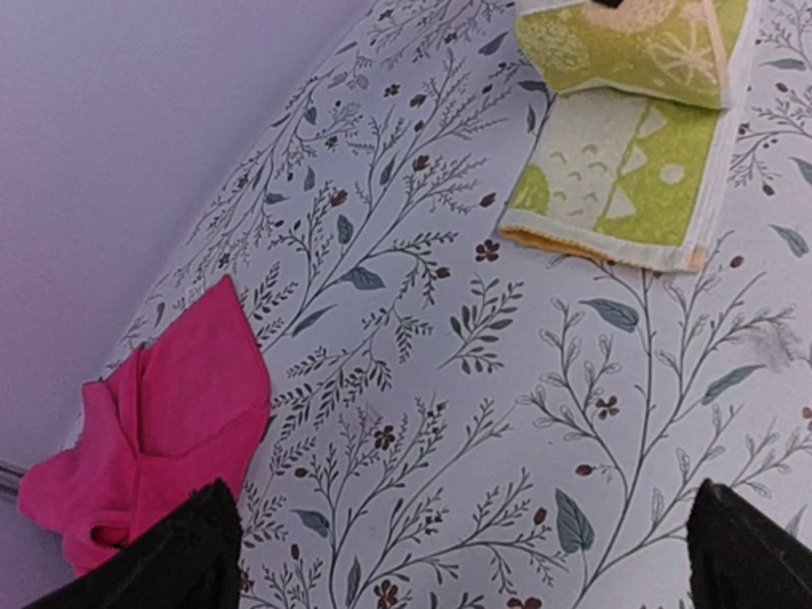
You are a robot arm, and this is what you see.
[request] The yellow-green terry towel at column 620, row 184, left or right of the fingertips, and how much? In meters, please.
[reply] Close to 0.091 m right.
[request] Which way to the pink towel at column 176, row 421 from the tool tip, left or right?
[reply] Left, as far as I can tell.
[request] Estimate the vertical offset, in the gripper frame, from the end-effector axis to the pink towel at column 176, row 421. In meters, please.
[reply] Move the gripper 0.198 m down.
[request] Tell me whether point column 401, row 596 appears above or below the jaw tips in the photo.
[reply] In the photo, point column 401, row 596 is below the jaw tips.
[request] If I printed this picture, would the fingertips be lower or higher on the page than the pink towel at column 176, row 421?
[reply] The fingertips are lower in the picture.
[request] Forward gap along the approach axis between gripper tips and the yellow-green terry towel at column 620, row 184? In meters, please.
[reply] The yellow-green terry towel at column 620, row 184: 0.230 m.
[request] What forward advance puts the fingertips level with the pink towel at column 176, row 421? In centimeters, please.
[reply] Something like 21.5 cm.
